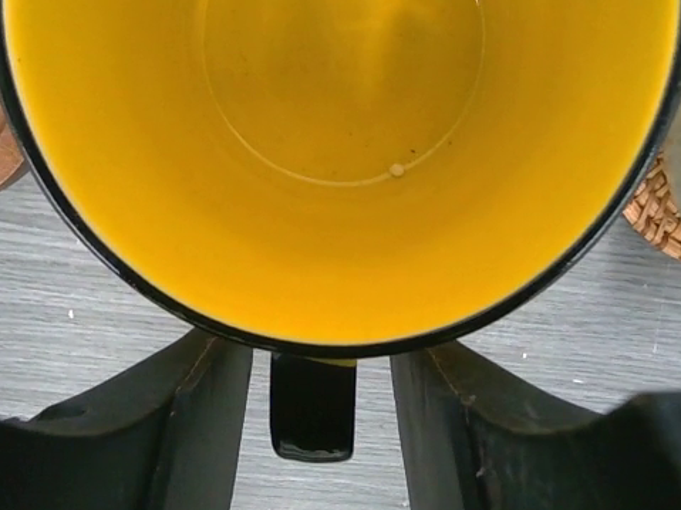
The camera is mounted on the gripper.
Check which of the spot at (609, 421) and the spot at (205, 388) is farther from the camera.
Answer: the spot at (205, 388)
Estimate the depth separation of the spot at (196, 95) relative to the spot at (670, 30). Use millimetres. A rough figure will do.
Answer: 59 mm
Let me know the depth of the spot at (83, 439). Use millimetres. A rough figure will do.
Answer: 49 mm
Give me the depth of the spot at (471, 487). Use millimetres. A rough figure will do.
Answer: 68 mm
